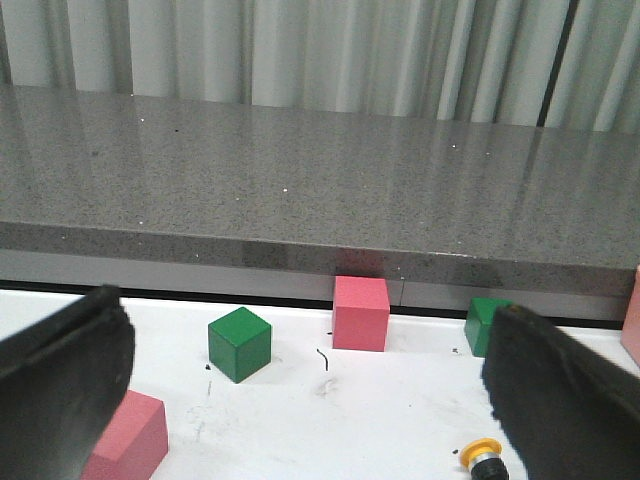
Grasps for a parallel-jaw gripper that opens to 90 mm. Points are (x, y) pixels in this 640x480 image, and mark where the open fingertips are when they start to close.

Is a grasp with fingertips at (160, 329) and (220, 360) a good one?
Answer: No

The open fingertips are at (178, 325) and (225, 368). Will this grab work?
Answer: No

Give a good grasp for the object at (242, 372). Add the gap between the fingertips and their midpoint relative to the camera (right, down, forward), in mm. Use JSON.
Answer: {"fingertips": [[202, 354], [276, 343]], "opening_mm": 78, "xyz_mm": [-85, 138, 518]}

